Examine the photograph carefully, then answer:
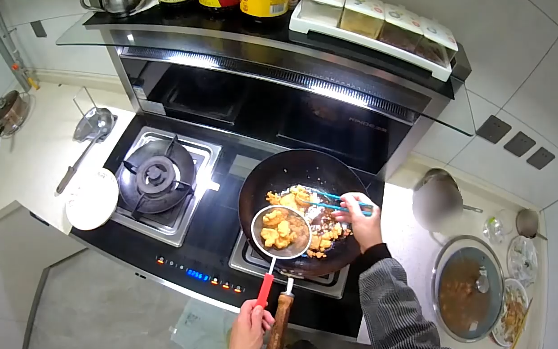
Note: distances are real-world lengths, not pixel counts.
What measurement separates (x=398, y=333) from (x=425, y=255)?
0.443m

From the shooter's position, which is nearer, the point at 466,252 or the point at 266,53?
the point at 266,53

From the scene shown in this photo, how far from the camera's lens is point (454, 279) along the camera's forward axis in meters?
0.629

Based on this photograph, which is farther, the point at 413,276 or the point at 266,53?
the point at 413,276

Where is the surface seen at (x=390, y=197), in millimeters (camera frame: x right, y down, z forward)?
(350, 68, 817)

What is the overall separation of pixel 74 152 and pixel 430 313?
1.264m

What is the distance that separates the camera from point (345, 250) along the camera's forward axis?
0.680 metres

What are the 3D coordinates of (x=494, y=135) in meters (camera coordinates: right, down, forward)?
(0.611, -0.121, 0.606)

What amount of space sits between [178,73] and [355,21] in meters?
0.765

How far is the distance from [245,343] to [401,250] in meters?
0.531

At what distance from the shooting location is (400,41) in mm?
417

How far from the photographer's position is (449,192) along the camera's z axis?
2.445ft

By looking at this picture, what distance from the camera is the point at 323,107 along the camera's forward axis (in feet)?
2.891

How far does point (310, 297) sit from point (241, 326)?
0.462 m

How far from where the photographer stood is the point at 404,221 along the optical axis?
2.552ft

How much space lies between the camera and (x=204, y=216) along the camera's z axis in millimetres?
751

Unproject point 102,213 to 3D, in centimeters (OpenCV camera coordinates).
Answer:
(-51.4, 10.6, 68.1)

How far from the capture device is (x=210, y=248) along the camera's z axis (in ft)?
2.321

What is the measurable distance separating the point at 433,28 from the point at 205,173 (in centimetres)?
69.7

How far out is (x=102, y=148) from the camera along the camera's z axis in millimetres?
805
